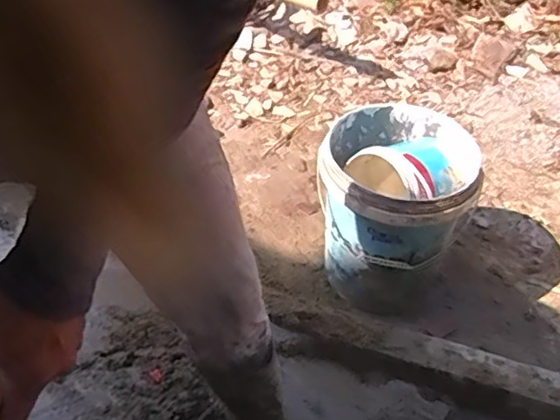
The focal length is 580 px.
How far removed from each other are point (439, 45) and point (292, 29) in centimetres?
50.4

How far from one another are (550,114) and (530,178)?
0.26 meters

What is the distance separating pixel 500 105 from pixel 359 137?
0.72m

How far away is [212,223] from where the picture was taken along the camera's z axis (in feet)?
2.17

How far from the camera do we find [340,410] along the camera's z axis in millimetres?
1022

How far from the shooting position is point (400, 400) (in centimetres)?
106.2

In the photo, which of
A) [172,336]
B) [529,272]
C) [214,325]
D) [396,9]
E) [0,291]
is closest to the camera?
[0,291]

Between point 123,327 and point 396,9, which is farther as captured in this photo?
point 396,9

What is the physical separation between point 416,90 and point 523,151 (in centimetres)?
38.2

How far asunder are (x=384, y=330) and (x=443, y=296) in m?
0.28

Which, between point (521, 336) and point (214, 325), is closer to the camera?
point (214, 325)

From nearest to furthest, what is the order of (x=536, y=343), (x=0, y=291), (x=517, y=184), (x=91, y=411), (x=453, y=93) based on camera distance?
(x=0, y=291)
(x=91, y=411)
(x=536, y=343)
(x=517, y=184)
(x=453, y=93)

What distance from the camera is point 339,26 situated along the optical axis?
203.2cm

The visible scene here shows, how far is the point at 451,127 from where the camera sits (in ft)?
3.85

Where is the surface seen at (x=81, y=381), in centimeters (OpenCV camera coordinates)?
(-34.1, 29.5, 102.7)

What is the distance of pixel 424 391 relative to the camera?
1.09 metres

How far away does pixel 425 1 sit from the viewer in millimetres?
2091

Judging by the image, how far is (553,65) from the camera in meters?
1.87

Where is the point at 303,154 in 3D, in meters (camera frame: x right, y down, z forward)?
(0.067, -0.156, 1.651)

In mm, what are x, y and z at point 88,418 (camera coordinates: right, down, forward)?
(-311, 341, 973)

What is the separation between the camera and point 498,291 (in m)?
1.32

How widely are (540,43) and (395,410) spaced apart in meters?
1.44

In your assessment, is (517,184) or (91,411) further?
(517,184)
